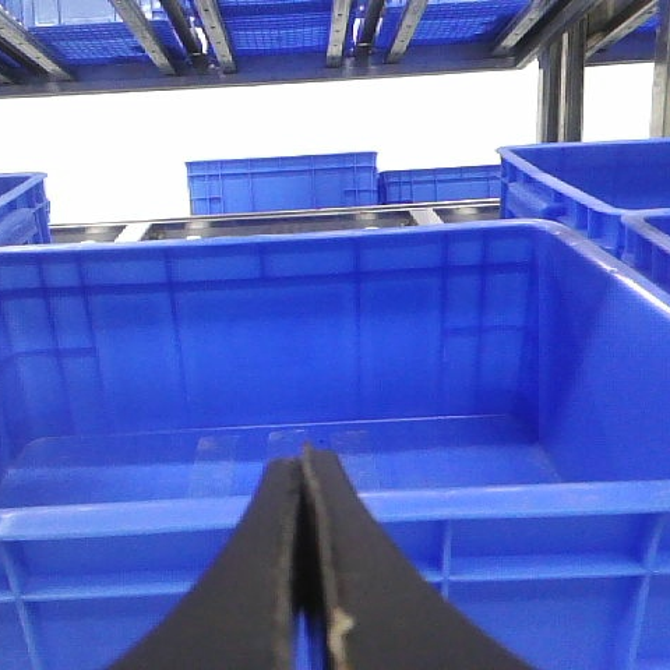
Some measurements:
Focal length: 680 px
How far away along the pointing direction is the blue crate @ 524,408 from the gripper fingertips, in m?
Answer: Approx. 0.370 m.
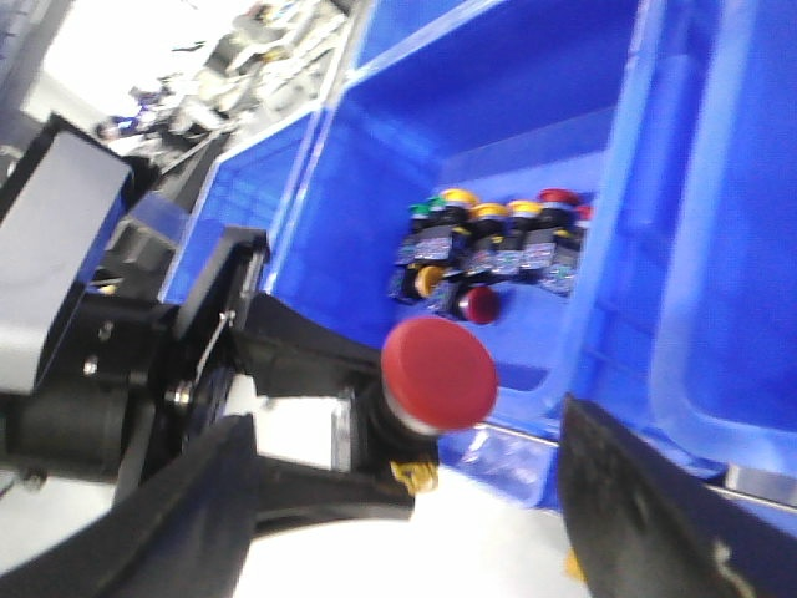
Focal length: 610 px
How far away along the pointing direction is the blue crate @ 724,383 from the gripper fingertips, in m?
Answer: Approx. 0.121 m.
